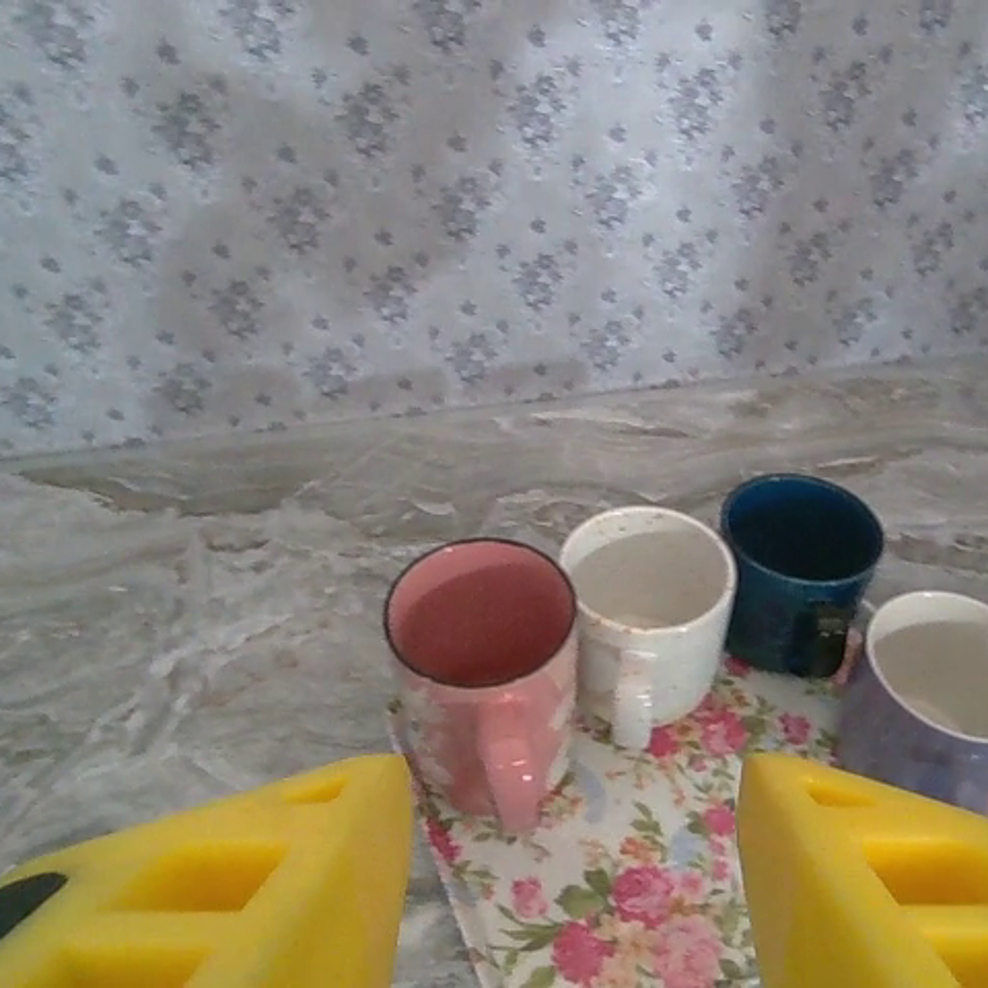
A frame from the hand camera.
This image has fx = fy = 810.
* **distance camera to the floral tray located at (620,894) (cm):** 38.0
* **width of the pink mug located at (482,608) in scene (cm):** 7.8
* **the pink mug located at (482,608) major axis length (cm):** 13.6
